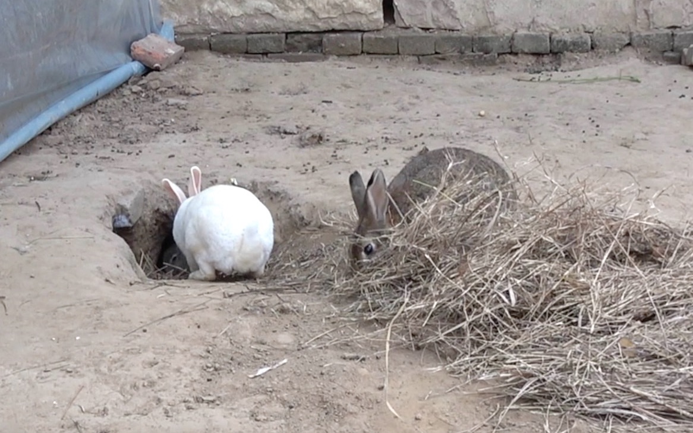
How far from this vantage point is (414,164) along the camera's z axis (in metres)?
4.72

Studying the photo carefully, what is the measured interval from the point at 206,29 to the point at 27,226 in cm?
438

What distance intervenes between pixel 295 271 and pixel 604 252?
1568 mm

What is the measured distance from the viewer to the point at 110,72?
7.46 meters

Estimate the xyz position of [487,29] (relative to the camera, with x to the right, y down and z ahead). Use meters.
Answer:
(1.26, -1.67, 8.25)

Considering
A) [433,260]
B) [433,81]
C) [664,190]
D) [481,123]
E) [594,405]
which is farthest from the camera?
[433,81]

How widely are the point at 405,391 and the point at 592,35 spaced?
5.92 metres

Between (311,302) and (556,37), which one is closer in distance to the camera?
(311,302)

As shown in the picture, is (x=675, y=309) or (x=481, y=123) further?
(x=481, y=123)

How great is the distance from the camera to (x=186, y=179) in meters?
5.55

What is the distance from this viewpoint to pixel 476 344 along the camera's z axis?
3217 mm

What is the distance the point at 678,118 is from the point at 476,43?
7.61 feet

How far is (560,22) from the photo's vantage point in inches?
320

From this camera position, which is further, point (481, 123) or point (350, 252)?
point (481, 123)

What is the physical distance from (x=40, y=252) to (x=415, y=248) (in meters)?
1.72

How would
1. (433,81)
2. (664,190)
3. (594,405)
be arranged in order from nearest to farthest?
(594,405)
(664,190)
(433,81)

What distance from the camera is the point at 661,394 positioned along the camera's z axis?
9.16ft

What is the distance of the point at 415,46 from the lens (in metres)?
8.30

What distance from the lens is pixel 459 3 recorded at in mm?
8211

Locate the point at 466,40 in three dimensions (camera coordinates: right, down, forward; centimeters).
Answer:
(107, -157, 823)

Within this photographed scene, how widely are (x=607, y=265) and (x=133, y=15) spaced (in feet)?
18.4

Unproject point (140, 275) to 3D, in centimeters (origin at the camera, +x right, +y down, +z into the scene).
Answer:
(-99, 28, 444)

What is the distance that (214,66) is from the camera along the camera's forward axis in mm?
8062
